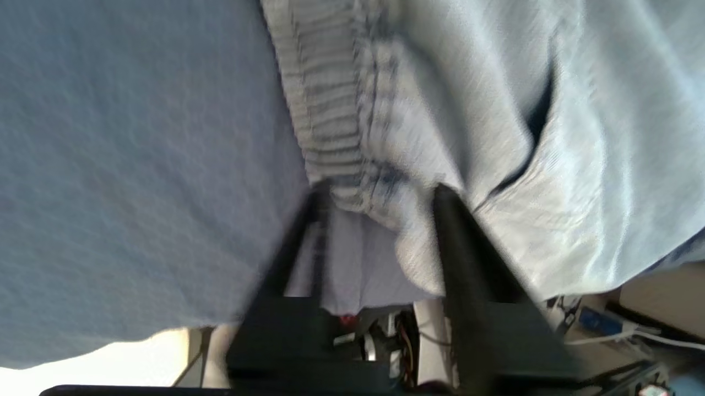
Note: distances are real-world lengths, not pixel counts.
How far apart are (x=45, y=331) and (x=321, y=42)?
187mm

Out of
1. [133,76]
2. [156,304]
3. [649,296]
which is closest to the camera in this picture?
[133,76]

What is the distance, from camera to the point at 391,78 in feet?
0.54

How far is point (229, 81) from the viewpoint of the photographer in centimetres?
15.7

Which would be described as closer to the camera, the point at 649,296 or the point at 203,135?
the point at 203,135

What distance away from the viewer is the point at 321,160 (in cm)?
17.9

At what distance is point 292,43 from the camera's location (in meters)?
0.16

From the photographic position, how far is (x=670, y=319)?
1.30 m

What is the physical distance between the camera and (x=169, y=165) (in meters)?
0.15

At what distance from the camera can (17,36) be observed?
0.12m

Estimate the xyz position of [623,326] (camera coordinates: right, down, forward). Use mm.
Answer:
(1033, 473, 1354)

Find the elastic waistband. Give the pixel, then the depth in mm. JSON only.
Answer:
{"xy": [330, 109], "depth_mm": 170}

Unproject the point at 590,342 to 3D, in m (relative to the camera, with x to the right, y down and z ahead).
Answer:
(0.927, 0.546, 1.384)

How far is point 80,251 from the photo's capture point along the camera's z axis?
152 mm

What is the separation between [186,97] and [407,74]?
9.7 cm

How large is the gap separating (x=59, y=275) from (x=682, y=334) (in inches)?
69.32

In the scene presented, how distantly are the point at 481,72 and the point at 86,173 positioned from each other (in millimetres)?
177
